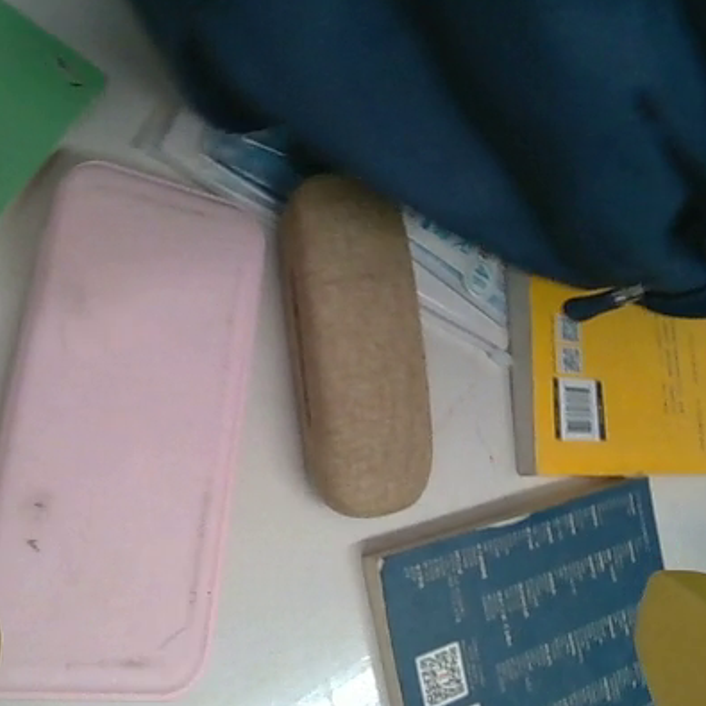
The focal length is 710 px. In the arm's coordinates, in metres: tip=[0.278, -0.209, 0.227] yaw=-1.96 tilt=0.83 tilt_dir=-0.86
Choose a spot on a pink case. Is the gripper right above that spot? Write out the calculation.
Pink case: at (99, 549)
Spot straight below the gripper: (89, 568)
Offset right in the image ≈ 0.003 m
Offset up in the image ≈ 0.007 m
Image right, in the arm's axes = (cos(yaw), sin(yaw)) = (cos(-1.96), sin(-1.96)) = (-0.379, -0.925)
Image up, in the arm's axes = (-sin(yaw), cos(yaw)) = (0.925, -0.379)
Move = offset right × image right + offset up × image up = 0.003 × (-0.379, -0.925) + 0.007 × (0.925, -0.379) = (0.005, -0.005) m
Goal = tip + move = (0.278, -0.209) + (0.005, -0.005) = (0.283, -0.214) m
Distance to move = √(0.005² + (-0.005)²) = 0.007 m
Lined up (within 0.02 m)? 0.007 < 0.02, so yes
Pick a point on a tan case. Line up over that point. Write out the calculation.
Tan case: at (345, 258)
Spot straight below the gripper: (89, 568)
Offset right in the image ≈ 0.100 m
Offset up in the image ≈ 0.131 m
Image right, in the arm's axes = (cos(yaw), sin(yaw)) = (cos(-1.96), sin(-1.96)) = (-0.379, -0.925)
Image up, in the arm's axes = (-sin(yaw), cos(yaw)) = (0.925, -0.379)
Move = offset right × image right + offset up × image up = 0.100 × (-0.379, -0.925) + 0.131 × (0.925, -0.379) = (0.083, -0.142) m
Goal = tip + move = (0.278, -0.209) + (0.083, -0.142) = (0.361, -0.351) m
Distance to move = √(0.083² + (-0.142)²) = 0.164 m
Lined up before moving (within 0.02 m)? 0.164 ≥ 0.02, so no
